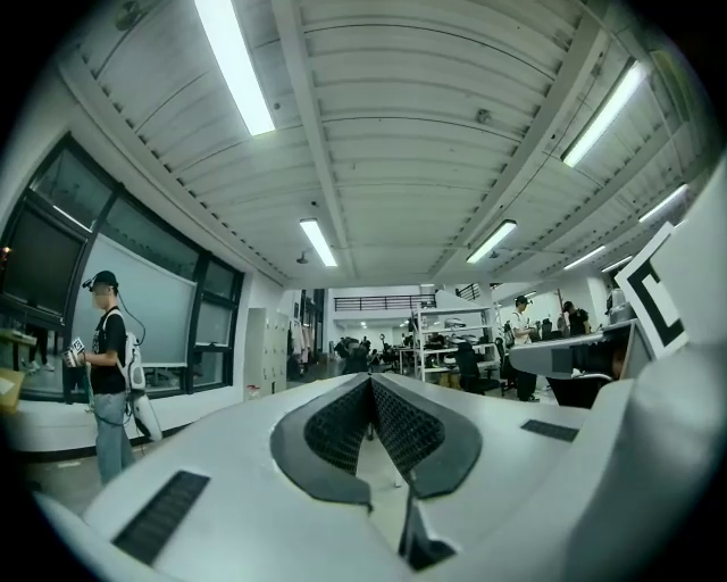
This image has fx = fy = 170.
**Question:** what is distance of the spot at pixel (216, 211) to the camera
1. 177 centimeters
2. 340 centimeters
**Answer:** 1

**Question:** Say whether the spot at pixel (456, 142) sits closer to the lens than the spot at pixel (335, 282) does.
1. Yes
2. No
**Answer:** 1

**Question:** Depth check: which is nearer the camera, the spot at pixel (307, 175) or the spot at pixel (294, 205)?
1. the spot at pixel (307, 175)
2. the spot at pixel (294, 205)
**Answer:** 1

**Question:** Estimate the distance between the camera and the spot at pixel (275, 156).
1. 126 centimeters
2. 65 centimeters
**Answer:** 1

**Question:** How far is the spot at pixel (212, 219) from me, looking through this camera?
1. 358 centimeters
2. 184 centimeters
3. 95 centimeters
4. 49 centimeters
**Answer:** 2

